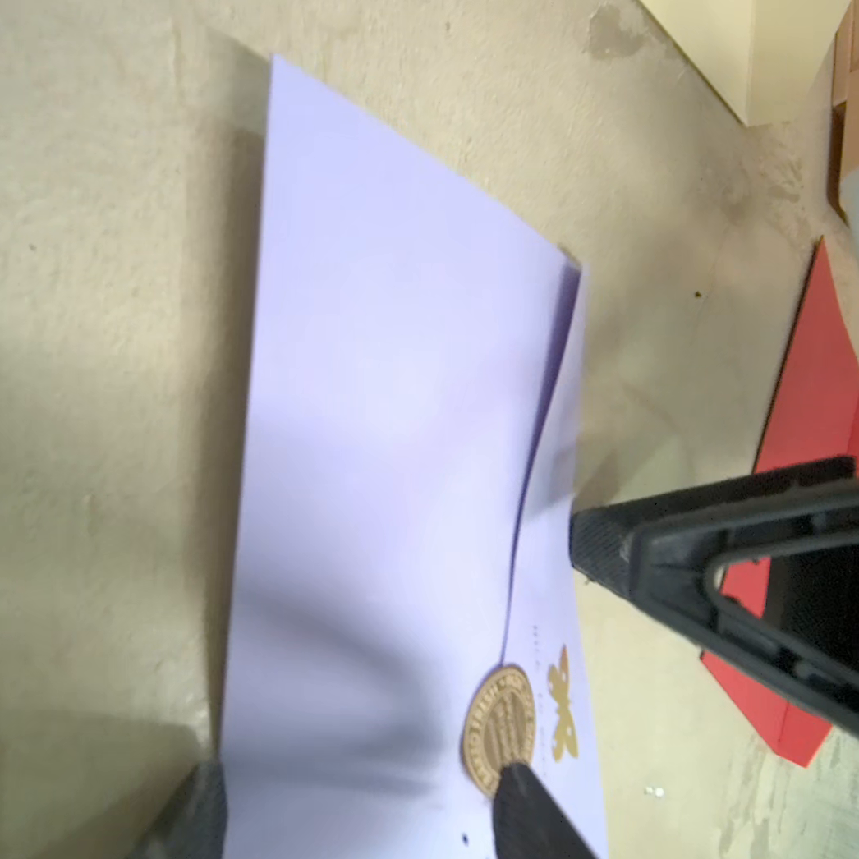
Prompt: Current distance from fingertips to the gold seal? Roughly is fine. Tell me briefly.
Response: Something like 60 mm.

